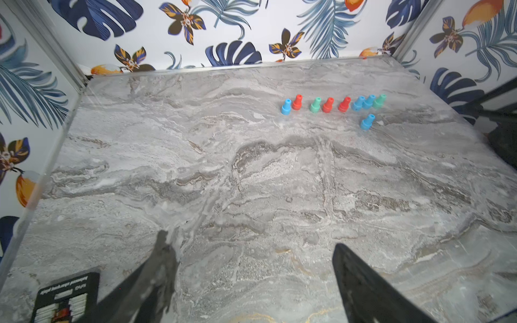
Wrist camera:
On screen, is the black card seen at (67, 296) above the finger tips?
No.
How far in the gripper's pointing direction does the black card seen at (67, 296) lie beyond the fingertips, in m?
0.078 meters.
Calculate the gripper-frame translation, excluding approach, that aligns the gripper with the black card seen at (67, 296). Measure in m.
Left by 0.260 meters / down by 0.195 meters.
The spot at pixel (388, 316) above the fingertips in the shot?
No.
